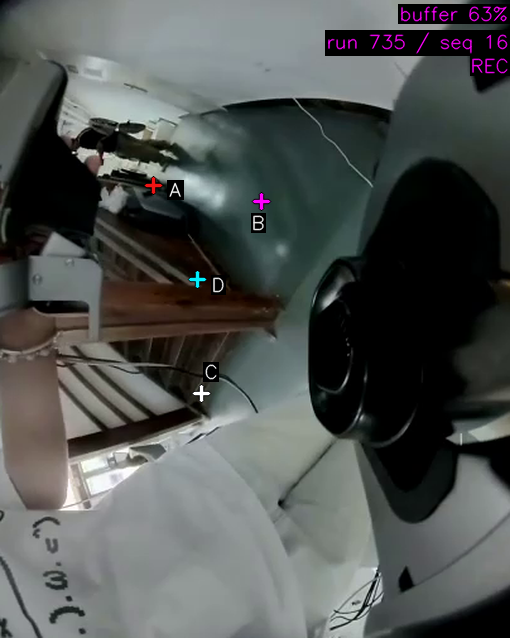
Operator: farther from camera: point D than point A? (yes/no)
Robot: No.
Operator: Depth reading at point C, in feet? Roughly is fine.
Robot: 6
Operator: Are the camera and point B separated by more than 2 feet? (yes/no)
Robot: Yes.
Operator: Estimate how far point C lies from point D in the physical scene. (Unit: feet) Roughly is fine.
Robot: 4
